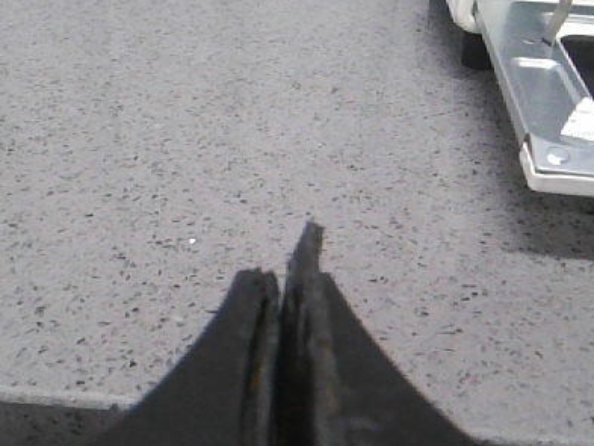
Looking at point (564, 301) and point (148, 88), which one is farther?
point (148, 88)

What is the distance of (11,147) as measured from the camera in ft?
0.964

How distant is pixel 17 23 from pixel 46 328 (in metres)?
0.260

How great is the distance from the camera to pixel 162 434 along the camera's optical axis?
72mm

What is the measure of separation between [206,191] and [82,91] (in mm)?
106

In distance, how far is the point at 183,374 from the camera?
8.6cm

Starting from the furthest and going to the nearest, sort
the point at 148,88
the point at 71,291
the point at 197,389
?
the point at 148,88, the point at 71,291, the point at 197,389

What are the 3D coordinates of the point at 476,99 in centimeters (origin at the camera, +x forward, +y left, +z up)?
(35.8, -8.7, 6.0)

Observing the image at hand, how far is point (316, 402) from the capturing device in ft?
0.275

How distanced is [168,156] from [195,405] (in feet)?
0.740

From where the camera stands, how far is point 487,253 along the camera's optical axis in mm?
252

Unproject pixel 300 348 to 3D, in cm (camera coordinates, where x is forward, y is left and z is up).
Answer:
(10.3, 0.0, -1.7)

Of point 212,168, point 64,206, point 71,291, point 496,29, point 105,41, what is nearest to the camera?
point 71,291

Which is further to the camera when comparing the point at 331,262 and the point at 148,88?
the point at 148,88

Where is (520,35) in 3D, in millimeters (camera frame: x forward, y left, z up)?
(322, -98, 82)

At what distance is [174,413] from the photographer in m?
0.076

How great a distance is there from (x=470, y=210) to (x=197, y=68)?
6.62 inches

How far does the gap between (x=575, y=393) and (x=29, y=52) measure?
30.4cm

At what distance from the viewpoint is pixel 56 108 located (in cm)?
32.5

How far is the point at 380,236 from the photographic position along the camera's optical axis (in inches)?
10.09

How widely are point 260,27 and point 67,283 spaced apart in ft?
0.810

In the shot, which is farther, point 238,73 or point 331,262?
point 238,73

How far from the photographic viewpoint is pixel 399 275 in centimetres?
23.9
